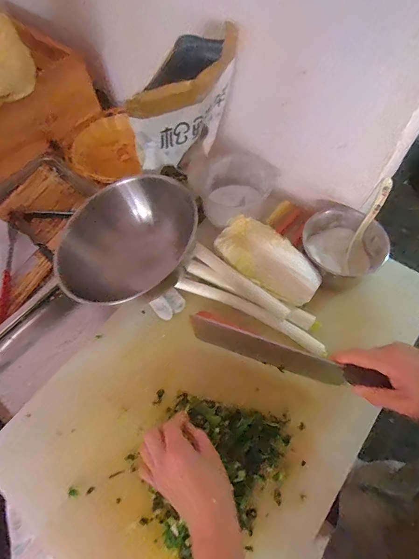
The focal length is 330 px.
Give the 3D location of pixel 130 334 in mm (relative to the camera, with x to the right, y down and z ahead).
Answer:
(-132, 92, 556)

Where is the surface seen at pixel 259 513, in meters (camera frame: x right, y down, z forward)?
(0.064, 0.300, 0.425)

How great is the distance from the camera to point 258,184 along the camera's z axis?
0.655 meters

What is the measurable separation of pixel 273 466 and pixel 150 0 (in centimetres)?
74.5

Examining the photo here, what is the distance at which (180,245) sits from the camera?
583 millimetres

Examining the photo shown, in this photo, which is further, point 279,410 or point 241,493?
point 279,410

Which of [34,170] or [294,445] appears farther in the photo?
[34,170]

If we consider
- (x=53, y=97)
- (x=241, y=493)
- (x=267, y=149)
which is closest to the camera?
(x=241, y=493)

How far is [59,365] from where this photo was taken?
1.768 ft

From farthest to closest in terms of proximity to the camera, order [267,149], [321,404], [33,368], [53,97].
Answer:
[53,97], [267,149], [33,368], [321,404]

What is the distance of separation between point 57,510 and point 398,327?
0.572m

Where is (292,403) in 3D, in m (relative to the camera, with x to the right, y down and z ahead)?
(0.122, 0.181, 0.485)

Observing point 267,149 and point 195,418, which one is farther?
point 267,149

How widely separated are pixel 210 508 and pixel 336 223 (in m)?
0.483

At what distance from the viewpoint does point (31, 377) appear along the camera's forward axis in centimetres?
52.9

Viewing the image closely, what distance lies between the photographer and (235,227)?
577mm

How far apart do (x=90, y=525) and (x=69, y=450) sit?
0.322 feet

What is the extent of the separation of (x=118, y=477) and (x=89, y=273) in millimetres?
304

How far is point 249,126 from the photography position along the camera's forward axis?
57.4 cm

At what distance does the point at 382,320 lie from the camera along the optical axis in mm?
565

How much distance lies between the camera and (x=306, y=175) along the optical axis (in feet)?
1.916

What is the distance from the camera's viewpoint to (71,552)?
0.401 meters

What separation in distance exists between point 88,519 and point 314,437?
31.5cm
